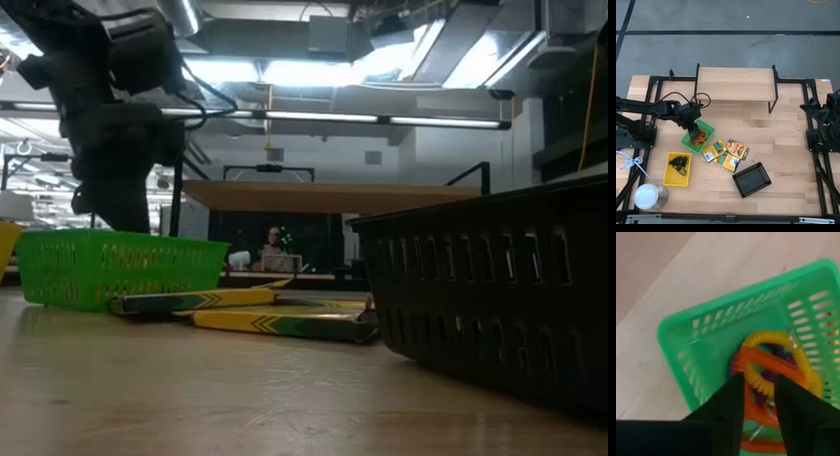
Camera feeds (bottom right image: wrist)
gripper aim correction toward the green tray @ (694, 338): Left: 1.8 in, then up: 0.3 in
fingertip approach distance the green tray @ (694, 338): 2.2 in
